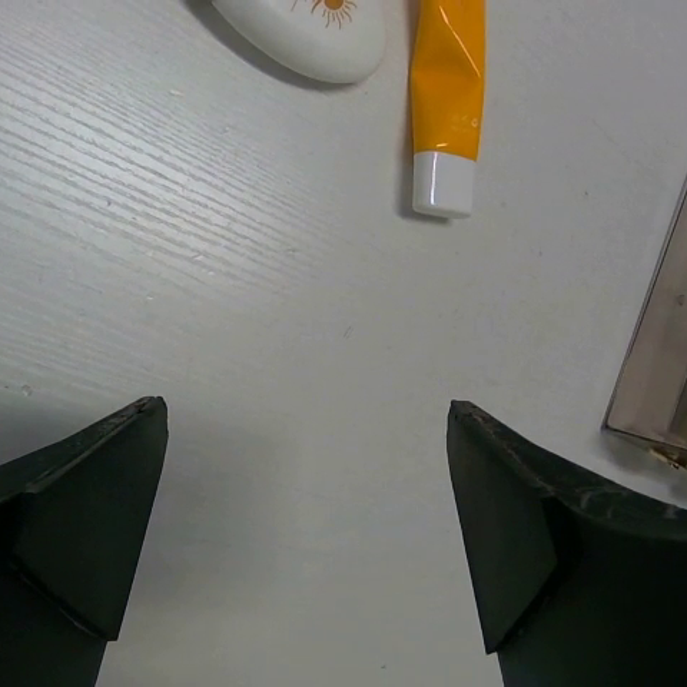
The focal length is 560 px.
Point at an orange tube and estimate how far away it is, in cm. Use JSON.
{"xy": [447, 63], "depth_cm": 26.8}
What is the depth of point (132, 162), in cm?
22.1
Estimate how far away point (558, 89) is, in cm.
32.6
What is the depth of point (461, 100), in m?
0.27
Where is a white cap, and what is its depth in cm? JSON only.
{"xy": [444, 178], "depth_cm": 27.1}
